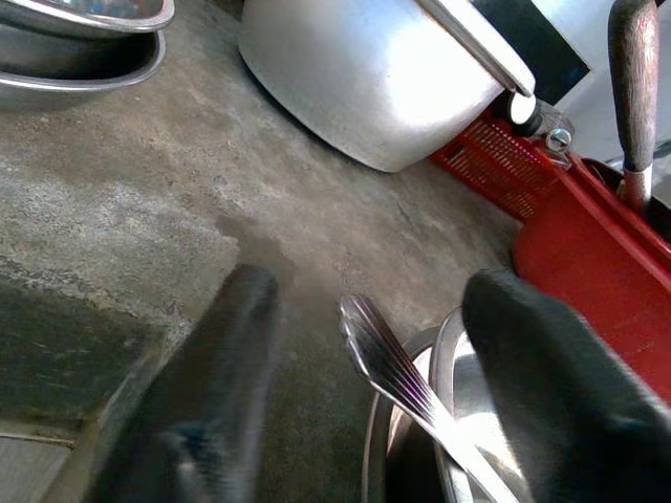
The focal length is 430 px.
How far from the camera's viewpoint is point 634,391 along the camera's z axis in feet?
0.20

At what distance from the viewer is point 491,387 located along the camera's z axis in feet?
0.29

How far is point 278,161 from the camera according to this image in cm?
24.8

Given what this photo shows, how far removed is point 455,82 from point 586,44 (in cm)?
56.9

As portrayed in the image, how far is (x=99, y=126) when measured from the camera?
171 mm

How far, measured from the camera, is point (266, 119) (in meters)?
0.28

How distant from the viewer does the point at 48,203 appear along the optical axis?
0.435 ft

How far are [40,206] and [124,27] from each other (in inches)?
2.53

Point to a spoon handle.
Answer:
(394, 373)

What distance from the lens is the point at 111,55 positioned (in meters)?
0.15

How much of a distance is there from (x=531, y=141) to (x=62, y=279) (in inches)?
18.35

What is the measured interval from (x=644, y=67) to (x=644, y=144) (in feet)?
0.20

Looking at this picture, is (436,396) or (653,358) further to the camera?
(653,358)

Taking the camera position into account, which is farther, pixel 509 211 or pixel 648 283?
pixel 509 211

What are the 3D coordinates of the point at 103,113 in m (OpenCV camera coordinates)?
(-0.097, -0.055, 0.178)

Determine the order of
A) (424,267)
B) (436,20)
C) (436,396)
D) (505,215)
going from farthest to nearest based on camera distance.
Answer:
(505,215) → (424,267) → (436,20) → (436,396)

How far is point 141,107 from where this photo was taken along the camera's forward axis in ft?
0.65

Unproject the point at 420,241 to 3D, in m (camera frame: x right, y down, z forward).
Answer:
(0.061, -0.003, 0.305)
